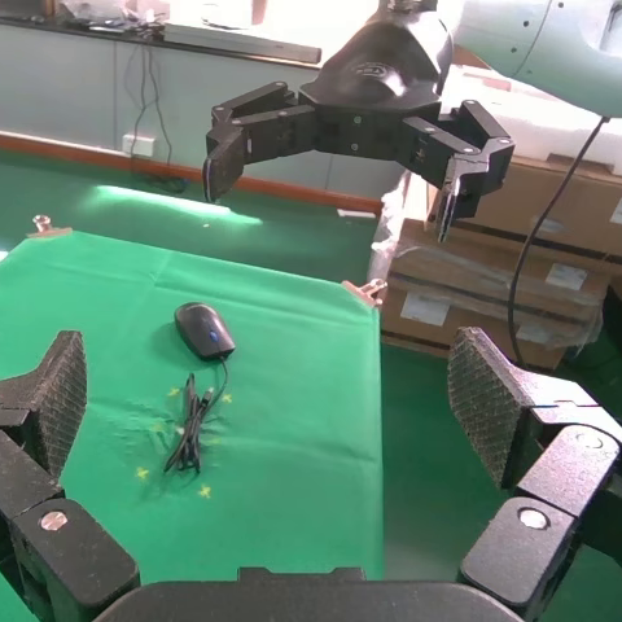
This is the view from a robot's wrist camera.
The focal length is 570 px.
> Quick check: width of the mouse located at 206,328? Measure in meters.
0.059 meters.
